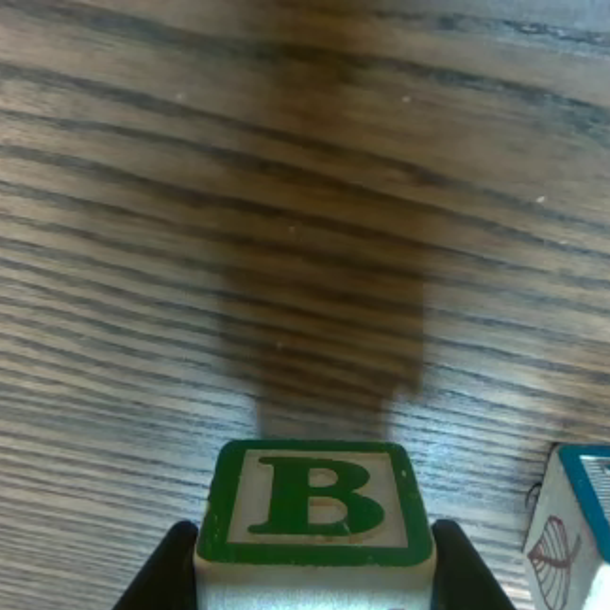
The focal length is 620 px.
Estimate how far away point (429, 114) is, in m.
0.089
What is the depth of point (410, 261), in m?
0.100
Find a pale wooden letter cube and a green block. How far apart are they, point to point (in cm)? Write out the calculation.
Pale wooden letter cube: pixel (316, 556), depth: about 7.8 cm
Green block: pixel (316, 503), depth: about 8.8 cm
Difference across the image: about 0.4 cm
Depth difference = 8.8 - 7.8 = 1.0 cm
Distance = sqrt(difference across the image^2 + depth difference^2) = sqrt(0.4^2 + 1.0^2) = 1.1 cm
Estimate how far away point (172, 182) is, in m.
0.097
